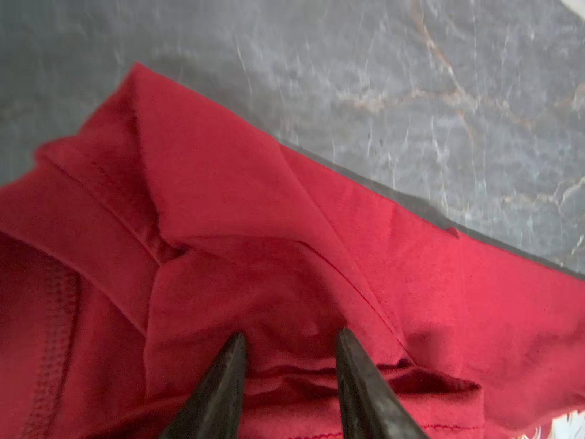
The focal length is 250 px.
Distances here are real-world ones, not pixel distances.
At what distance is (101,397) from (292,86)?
12.7 cm

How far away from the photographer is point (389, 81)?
0.123 metres

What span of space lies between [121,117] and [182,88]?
0.023 m

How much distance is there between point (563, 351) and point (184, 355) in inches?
8.51

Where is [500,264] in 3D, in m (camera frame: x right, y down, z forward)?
(0.119, 0.024, 0.143)

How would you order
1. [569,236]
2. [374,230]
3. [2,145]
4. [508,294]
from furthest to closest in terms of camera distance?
[569,236] > [508,294] > [374,230] > [2,145]

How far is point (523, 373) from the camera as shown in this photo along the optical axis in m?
0.145

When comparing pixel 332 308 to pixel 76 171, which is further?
pixel 332 308

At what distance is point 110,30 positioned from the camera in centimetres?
8.4

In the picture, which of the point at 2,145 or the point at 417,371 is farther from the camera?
the point at 417,371

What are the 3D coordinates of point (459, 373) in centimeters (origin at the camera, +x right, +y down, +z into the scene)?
(8.5, 7.3, 12.9)

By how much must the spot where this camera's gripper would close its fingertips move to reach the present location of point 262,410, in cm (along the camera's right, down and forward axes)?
(-1.0, 1.9, -0.2)

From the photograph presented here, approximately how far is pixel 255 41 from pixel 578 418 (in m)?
0.276

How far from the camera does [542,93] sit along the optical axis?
0.535 feet

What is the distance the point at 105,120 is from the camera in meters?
0.082

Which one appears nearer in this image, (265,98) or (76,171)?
(76,171)

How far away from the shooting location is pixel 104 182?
0.080 meters

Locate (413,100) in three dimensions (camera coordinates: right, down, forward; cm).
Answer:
(6.4, -5.9, 12.8)

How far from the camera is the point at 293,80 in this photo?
4.18 inches

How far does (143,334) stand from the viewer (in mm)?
84

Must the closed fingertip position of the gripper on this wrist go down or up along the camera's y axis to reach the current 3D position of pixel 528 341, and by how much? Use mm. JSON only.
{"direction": "down", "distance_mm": 20}

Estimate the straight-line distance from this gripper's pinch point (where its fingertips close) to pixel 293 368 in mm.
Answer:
10

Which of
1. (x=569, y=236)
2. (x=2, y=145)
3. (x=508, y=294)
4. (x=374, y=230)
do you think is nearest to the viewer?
(x=2, y=145)

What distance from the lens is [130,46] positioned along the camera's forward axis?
3.39 inches

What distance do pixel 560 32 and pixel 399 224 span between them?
0.194 m

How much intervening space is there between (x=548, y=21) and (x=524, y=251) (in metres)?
0.150

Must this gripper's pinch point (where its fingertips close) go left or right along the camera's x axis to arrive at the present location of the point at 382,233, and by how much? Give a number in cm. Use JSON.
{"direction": "right", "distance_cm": 4.4}
